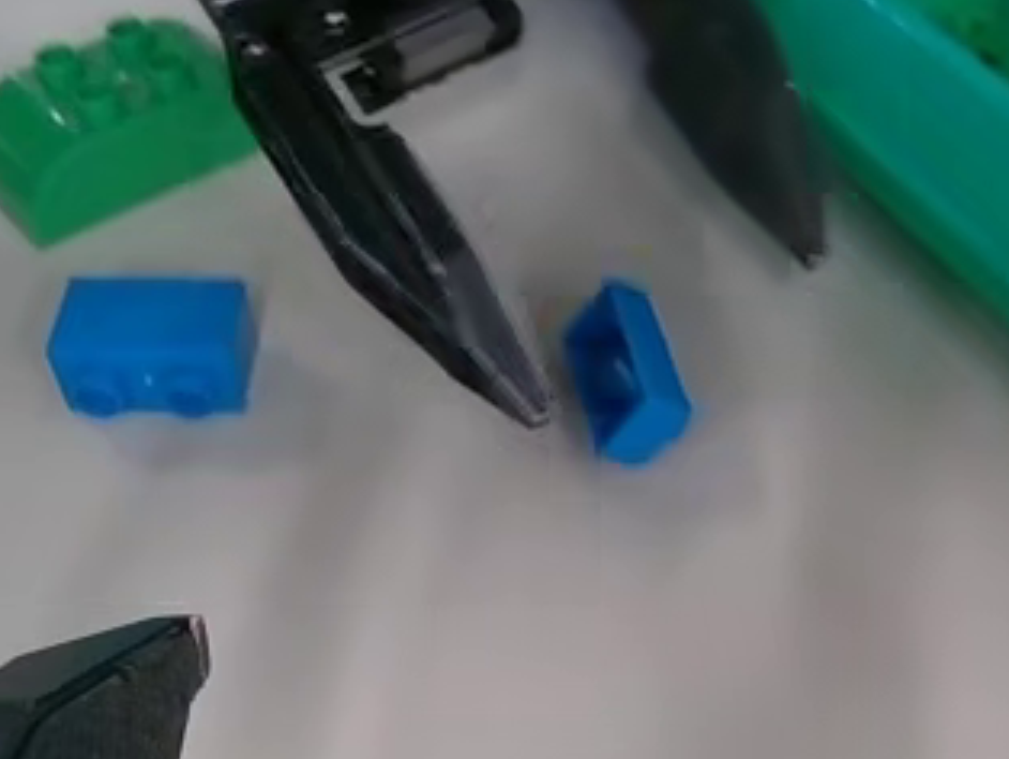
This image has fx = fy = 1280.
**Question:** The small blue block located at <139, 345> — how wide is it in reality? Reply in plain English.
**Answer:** The breadth of the small blue block located at <139, 345> is about 23 millimetres.

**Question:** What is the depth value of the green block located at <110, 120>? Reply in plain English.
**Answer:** Looking through the camera, the green block located at <110, 120> is about 246 millimetres away.

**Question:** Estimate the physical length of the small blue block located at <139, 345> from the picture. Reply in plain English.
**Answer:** Tip to tip, the small blue block located at <139, 345> measures about 34 millimetres.

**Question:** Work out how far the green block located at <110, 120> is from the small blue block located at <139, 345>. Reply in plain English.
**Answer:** The small blue block located at <139, 345> lies at a distance from the green block located at <110, 120> of about 61 millimetres.

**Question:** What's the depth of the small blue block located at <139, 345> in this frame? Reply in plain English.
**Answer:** Relative to the camera, the small blue block located at <139, 345> sits at a depth of 214 millimetres.

